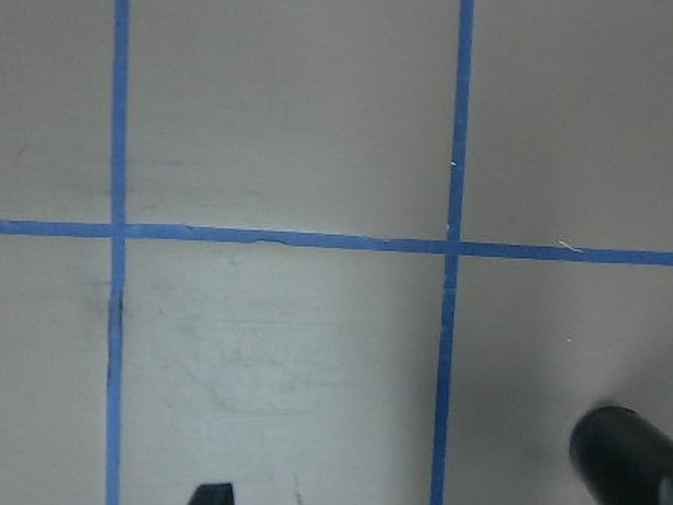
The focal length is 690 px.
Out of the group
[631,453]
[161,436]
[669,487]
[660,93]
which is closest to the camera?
[669,487]

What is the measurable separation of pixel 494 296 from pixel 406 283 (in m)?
0.066

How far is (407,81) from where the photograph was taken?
1.617 ft

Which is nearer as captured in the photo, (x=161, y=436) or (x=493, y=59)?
(x=493, y=59)

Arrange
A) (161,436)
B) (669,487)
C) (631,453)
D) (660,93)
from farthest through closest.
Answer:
(161,436) → (660,93) → (631,453) → (669,487)

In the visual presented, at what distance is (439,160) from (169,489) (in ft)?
1.035

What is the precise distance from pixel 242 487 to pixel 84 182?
251mm

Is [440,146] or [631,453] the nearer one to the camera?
[631,453]

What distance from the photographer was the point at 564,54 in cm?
48.5

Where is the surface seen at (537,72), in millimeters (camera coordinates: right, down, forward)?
(144, -129, 488)

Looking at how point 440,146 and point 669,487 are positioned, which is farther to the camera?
point 440,146

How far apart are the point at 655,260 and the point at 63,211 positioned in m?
0.432

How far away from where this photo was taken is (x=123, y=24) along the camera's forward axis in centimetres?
49.9

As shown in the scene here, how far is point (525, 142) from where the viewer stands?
49.3 centimetres

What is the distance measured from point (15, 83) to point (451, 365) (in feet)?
1.217

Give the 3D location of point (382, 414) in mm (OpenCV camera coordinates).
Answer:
(34, 120, 518)

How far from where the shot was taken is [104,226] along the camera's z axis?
51.3 centimetres

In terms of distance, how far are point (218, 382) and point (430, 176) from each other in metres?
0.217

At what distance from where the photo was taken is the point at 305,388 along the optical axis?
0.518m

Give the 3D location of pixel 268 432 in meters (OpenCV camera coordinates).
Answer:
(-0.050, 0.133, 0.523)

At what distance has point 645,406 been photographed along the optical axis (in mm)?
508

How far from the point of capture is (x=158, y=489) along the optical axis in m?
0.531

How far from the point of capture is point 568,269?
19.70 inches
